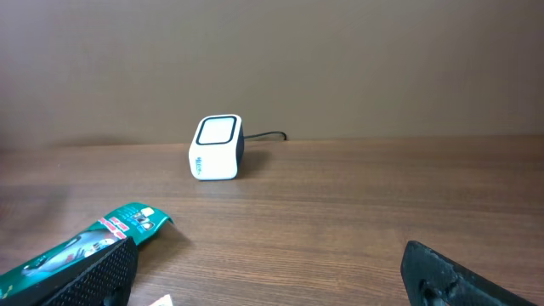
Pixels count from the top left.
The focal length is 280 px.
> With scissors working up from the picture's bottom, which of the white barcode scanner or the teal packet at x=134, y=221 do they reach first?
The teal packet.
> Which edge of the image, left or right, is the gripper closer to than the white barcode scanner is?
Right.
> If a robot asked for the item further right, in the camera's view, chose wrongly, which did it take, the teal packet at x=134, y=221 or the white barcode scanner?
The teal packet.
> With y measured downward from the top of the image, whose center has the lower y number, the teal packet at x=134, y=221 or the white barcode scanner?
The white barcode scanner.
